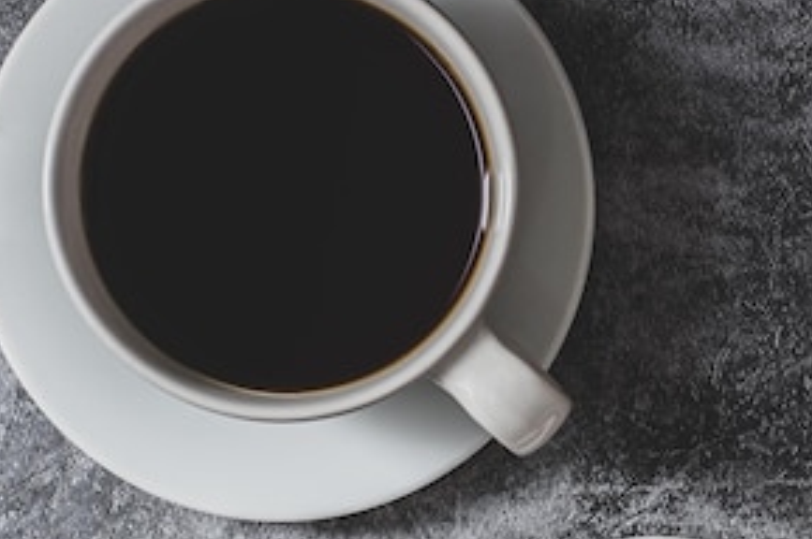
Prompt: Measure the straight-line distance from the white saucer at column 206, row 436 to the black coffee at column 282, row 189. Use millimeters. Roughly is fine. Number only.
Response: 66

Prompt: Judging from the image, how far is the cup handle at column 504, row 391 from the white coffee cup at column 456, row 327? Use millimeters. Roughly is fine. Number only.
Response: 18

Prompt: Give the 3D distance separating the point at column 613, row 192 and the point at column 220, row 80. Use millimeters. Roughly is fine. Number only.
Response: 117

